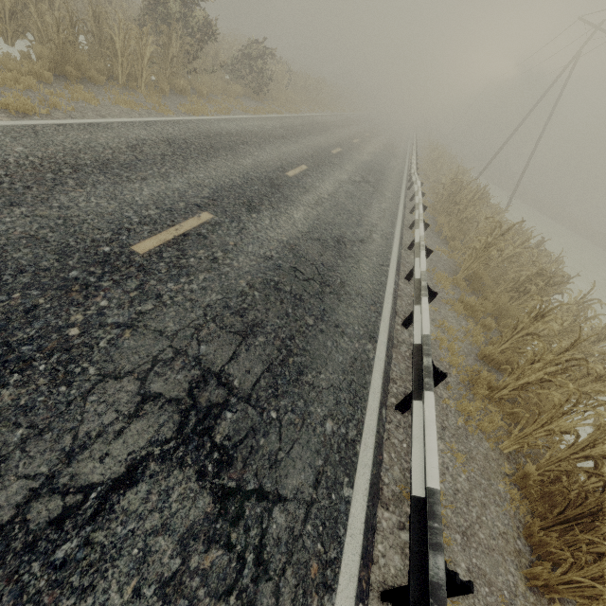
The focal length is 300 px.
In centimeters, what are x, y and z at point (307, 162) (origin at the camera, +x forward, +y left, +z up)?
(1048, -15, 487)

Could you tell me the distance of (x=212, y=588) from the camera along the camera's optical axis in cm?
202

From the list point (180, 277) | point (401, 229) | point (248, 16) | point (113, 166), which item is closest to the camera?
point (180, 277)

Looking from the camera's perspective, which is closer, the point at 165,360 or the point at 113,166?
the point at 165,360

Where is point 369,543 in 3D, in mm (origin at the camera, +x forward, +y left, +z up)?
(2719, -599, -2162)

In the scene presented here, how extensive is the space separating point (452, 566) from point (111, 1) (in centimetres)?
2054

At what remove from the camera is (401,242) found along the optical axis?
893 cm

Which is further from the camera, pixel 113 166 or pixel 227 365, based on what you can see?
pixel 113 166

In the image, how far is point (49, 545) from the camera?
1836mm

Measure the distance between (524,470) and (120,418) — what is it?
4.80 m

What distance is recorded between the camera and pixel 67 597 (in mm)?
1732

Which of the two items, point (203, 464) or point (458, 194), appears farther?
point (458, 194)

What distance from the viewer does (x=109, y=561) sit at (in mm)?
1897

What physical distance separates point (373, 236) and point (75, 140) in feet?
21.8

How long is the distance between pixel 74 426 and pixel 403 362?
430 cm

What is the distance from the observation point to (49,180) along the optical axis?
432 centimetres

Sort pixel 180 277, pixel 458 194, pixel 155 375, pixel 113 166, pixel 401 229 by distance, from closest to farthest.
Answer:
pixel 155 375
pixel 180 277
pixel 113 166
pixel 401 229
pixel 458 194

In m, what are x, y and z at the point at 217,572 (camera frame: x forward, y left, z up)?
(2.08, 0.59, -1.85)

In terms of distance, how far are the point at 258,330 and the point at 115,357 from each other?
1577 mm

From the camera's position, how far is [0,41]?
9.01 metres
